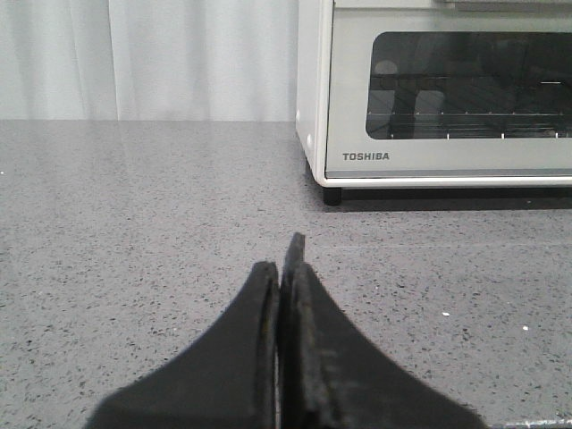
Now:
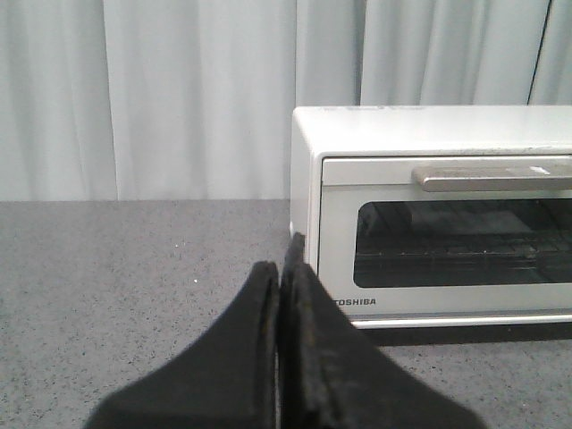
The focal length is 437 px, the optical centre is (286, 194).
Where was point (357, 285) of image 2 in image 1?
[370, 136]
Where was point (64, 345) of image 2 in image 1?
[57, 206]
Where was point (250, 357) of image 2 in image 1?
on the gripper
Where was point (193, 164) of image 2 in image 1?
[195, 81]
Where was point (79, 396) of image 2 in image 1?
[72, 238]
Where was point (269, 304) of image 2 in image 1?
on the gripper
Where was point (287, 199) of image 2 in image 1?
[292, 121]
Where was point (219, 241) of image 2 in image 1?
[222, 145]
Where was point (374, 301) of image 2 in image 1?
[386, 156]
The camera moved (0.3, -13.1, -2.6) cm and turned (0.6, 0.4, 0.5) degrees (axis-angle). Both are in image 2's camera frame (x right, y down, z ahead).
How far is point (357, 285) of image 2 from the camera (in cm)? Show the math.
Same point in image 1: (370, 136)
Lens distortion: small
With the camera's turn undone = (370, 136) rotated by (-0.6, -0.4, -0.5) degrees = (366, 140)
Disparity in y = 140 - 285 = -145 px
Pixels from centre = 140 - 194 = -54 px
Depth = (focal length * move down - pixels from centre * move ahead) / disparity = (437 * (-13.1) - (-54) * (-2.6)) / (-145) = (-5724.7 - 140.4) / (-145) = -5865.1 / (-145) = 40.4 cm
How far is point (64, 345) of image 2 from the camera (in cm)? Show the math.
Same point in image 1: (57, 206)
Lens distortion: small
With the camera's turn undone = (57, 206) rotated by (-0.6, -0.4, -0.5) degrees = (53, 213)
Disparity in y = 213 - 345 = -132 px
Pixels from centre = 213 - 194 = 19 px
Depth = (focal length * move down - pixels from centre * move ahead) / disparity = (437 * (-13.1) - 19 * (-2.6)) / (-132) = (-5724.7 - (-49.4)) / (-132) = -5675.3 / (-132) = 43.0 cm
